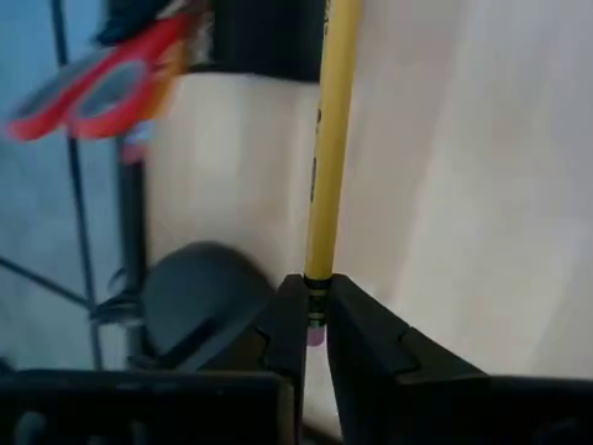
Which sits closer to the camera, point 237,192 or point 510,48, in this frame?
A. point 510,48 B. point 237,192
A
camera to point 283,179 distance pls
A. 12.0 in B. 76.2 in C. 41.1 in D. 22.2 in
A
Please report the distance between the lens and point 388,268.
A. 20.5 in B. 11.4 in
B
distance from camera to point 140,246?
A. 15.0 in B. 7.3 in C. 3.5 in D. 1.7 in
A
